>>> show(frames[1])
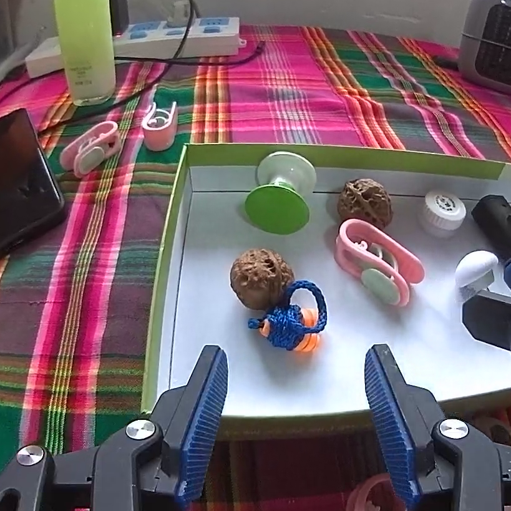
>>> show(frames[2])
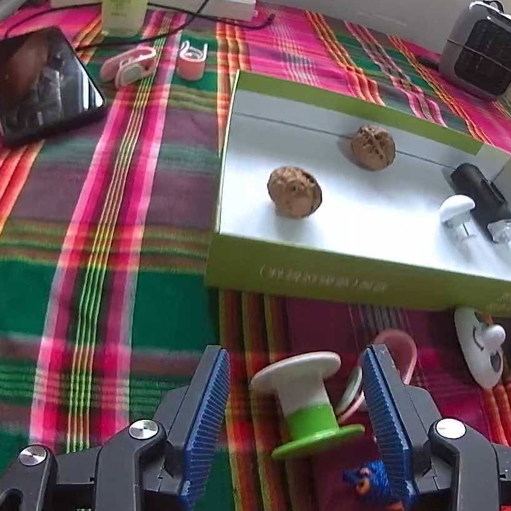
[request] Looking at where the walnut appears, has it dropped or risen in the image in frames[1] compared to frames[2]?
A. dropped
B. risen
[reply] A. dropped
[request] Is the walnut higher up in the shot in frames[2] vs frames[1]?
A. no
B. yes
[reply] B. yes
